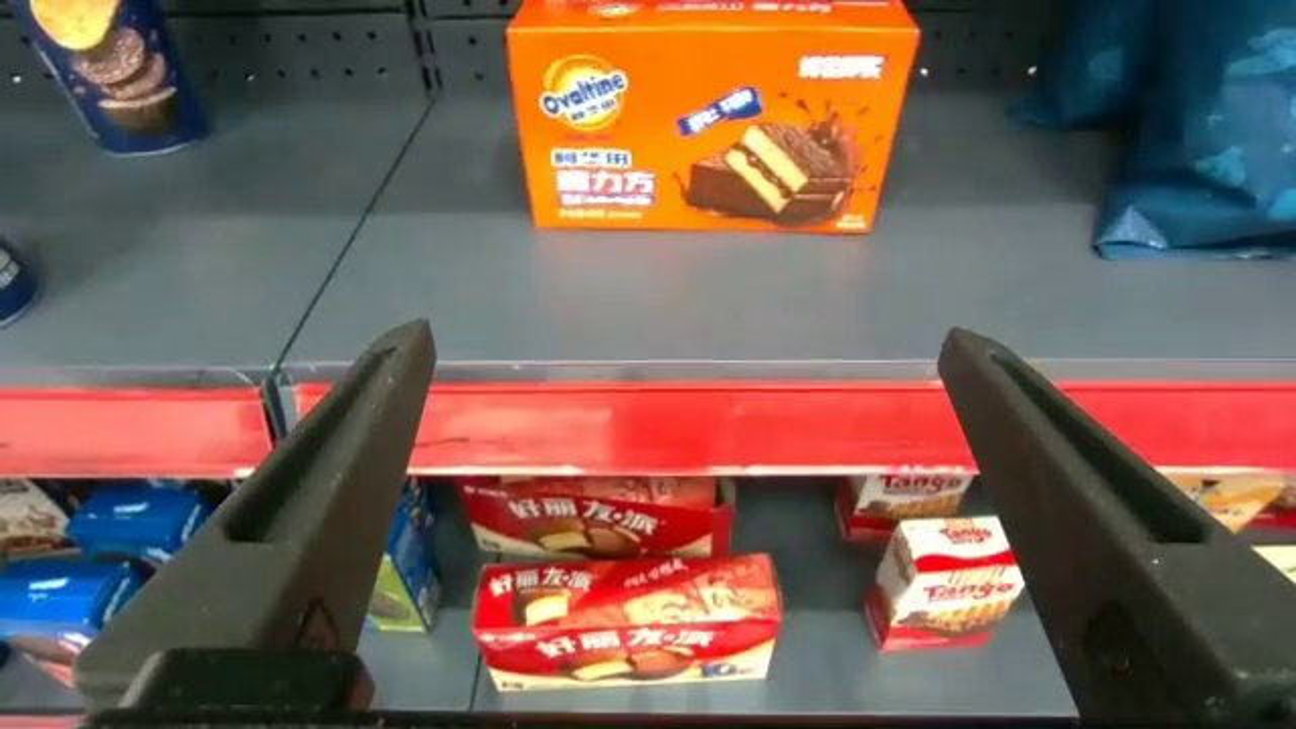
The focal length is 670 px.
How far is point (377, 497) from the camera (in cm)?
9.4
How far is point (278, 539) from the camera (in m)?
0.075
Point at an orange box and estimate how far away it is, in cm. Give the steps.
Pixel: (709, 110)
Edge pixels: (517, 116), (898, 116)
Size in the image = 898 - 517 = 381 px
Actual size ≈ 18.6 cm
Distance from the camera = focal length × actual size / size in the image = 670 × 18.6 / 381 = 32.7 cm
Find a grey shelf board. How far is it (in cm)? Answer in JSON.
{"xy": [555, 304], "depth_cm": 30.9}
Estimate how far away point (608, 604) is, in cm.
49.4
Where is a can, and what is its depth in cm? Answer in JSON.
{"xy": [102, 39], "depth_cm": 38.2}
